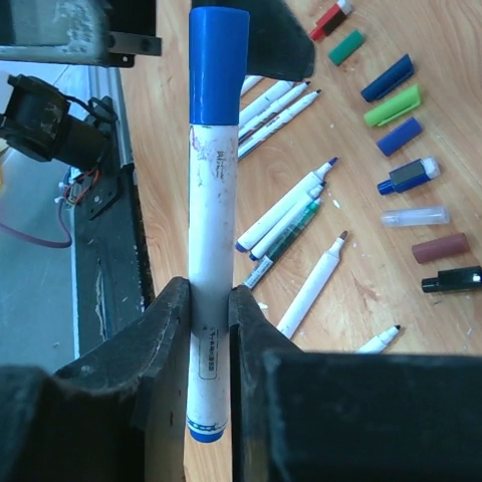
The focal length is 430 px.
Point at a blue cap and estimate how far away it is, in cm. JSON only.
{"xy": [219, 24], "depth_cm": 11.3}
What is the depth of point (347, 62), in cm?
36.2
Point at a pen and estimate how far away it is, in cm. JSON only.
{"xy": [305, 100], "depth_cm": 37.4}
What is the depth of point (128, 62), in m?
0.21
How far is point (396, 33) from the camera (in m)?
0.34
